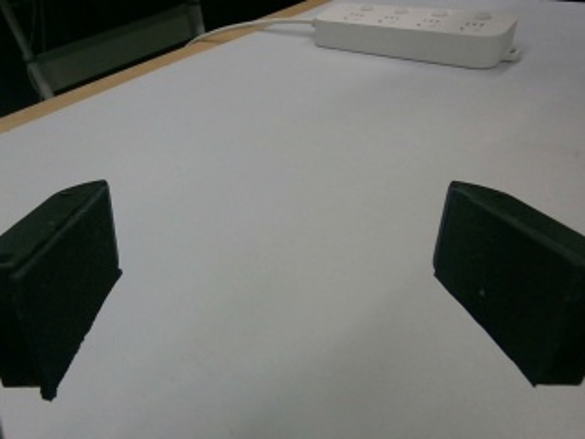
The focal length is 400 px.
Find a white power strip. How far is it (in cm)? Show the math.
Location: (454, 37)
Opposite edges: (314, 30), (510, 40)
Size in pixels = √((510 − 314)² + (40 − 30)²) = 196 px
Real size ≈ 20.3 cm
Distance = focal length × real size / size in pixels = 400 × 20.3 / 196 = 41.4 cm
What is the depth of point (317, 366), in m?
0.185
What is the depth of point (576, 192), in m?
0.243
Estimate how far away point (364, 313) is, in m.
0.202
